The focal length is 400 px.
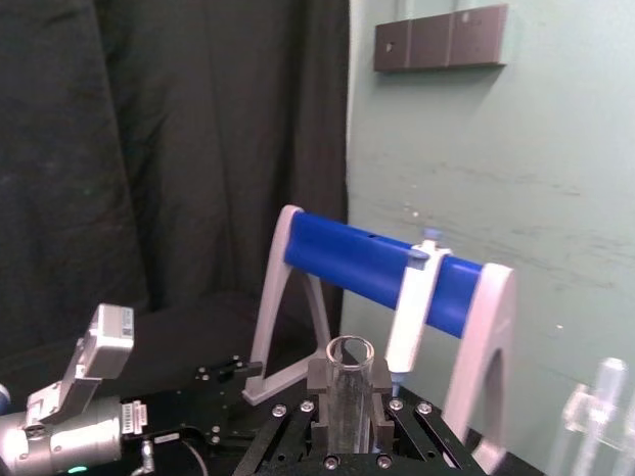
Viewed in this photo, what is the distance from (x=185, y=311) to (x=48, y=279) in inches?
9.76

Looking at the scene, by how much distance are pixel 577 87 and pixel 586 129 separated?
0.213 feet

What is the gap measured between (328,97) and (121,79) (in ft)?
1.360

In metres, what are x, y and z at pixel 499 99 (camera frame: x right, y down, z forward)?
(0.315, -0.240, 0.695)

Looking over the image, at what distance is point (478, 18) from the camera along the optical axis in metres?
0.659

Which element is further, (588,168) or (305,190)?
(305,190)

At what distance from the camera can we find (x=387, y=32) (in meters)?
0.784

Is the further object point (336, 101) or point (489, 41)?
point (336, 101)

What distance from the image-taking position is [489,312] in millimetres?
341

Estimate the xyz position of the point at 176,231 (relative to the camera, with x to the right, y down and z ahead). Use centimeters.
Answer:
(-28.3, -1.3, 80.6)

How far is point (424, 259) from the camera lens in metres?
0.362

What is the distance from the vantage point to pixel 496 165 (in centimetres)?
72.5

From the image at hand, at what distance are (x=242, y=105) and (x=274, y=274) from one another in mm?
414

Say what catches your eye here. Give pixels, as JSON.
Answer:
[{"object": "test tube", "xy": [349, 388]}]

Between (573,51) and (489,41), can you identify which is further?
(489,41)

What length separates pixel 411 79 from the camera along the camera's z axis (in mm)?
808

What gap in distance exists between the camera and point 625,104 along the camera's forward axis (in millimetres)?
570

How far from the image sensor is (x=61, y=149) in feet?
2.051
